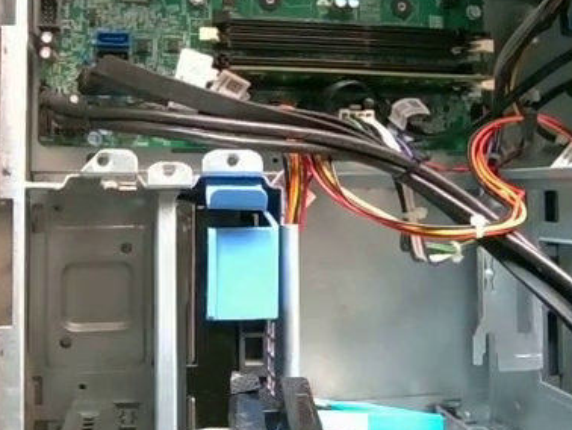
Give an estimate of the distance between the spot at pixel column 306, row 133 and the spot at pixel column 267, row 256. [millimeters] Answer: 90
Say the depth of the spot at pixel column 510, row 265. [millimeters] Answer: 261
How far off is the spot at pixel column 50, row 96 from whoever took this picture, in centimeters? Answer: 26.8
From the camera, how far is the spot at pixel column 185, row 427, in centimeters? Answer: 17.6
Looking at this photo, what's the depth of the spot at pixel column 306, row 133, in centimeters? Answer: 24.9
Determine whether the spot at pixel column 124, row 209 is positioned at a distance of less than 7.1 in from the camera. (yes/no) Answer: No
